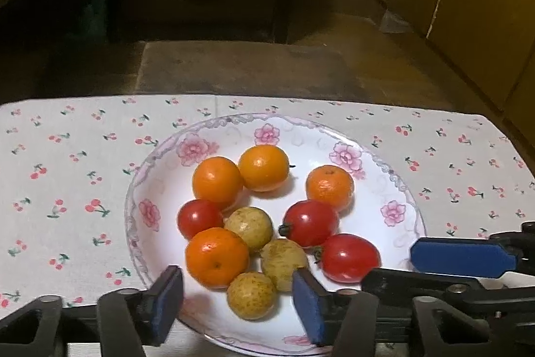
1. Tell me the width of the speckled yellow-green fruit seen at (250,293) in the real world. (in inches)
1.0 inches
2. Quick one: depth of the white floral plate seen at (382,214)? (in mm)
237 millimetres
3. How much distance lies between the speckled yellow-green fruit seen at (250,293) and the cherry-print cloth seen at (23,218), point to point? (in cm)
16.7 centimetres
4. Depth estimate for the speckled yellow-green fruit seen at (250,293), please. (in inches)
6.9 inches
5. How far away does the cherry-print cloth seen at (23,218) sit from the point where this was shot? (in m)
0.223 metres
